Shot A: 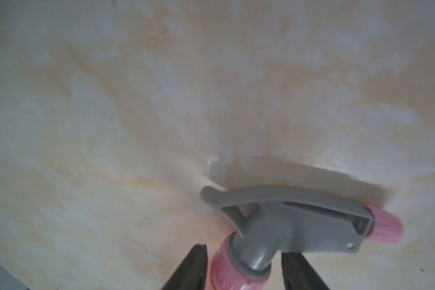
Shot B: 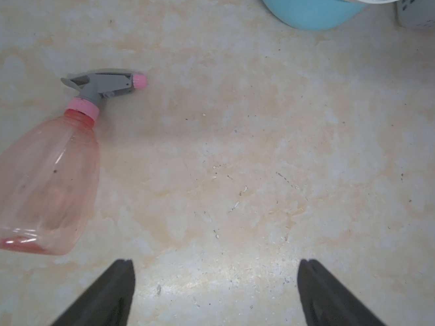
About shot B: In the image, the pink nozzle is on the left.
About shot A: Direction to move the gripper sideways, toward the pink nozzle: right.
